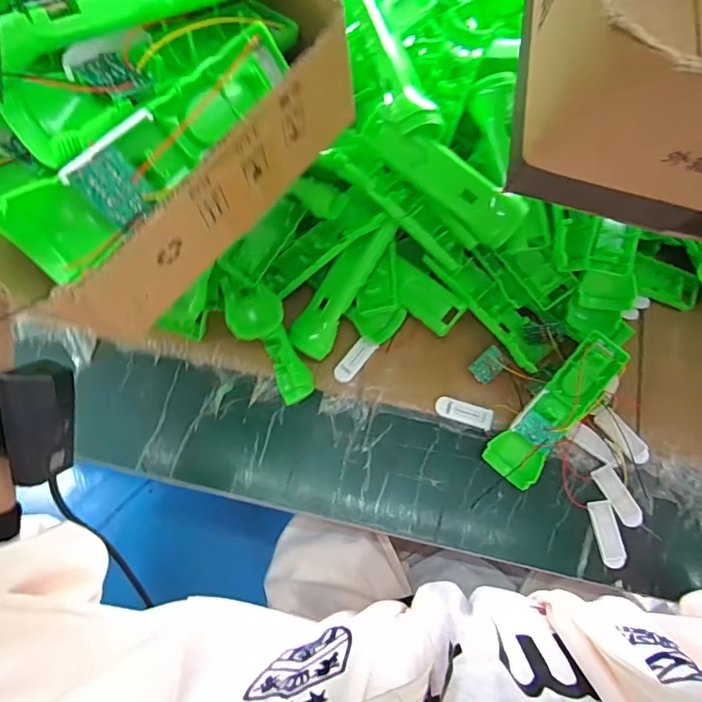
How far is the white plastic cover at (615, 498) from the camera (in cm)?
46.5
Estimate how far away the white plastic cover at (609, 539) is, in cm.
45.4
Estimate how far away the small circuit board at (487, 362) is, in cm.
50.2
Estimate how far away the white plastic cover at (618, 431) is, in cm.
47.6
